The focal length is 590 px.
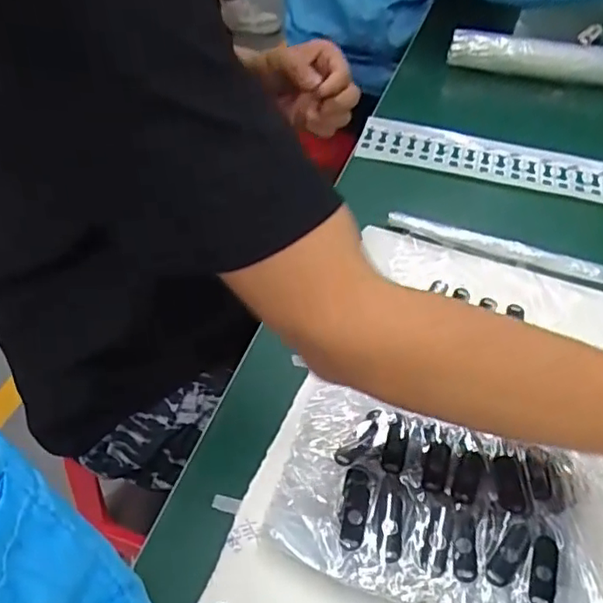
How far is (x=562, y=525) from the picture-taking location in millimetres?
372

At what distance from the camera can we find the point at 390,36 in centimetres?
96.9

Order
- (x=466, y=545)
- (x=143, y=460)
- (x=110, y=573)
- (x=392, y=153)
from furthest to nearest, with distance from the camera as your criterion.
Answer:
(x=392, y=153)
(x=143, y=460)
(x=466, y=545)
(x=110, y=573)

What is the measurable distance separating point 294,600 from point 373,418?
0.423 ft

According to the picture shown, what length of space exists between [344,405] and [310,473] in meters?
0.06

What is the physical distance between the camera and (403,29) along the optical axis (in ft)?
3.15

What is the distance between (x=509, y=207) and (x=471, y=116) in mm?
184

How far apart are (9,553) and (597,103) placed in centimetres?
81.5

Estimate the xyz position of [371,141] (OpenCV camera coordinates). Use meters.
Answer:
(0.077, -0.179, 0.680)

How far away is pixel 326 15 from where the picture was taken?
106.0 cm

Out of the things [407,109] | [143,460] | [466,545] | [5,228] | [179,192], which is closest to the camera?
[466,545]

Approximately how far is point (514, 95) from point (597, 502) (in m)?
0.56

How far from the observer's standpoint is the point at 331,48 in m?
0.54

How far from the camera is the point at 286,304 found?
1.060ft

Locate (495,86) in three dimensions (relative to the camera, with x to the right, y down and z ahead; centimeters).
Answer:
(24.7, -27.5, 79.0)

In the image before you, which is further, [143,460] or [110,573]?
[143,460]

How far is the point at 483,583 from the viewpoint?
13.73 inches

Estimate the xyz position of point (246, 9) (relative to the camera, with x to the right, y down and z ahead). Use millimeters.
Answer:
(-239, -1241, 2547)

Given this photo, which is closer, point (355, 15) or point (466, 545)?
point (466, 545)

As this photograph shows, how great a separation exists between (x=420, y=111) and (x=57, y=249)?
506 millimetres

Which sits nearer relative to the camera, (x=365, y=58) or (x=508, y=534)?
(x=508, y=534)

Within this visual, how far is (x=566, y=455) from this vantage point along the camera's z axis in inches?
15.84

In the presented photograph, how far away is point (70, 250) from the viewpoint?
0.54 metres
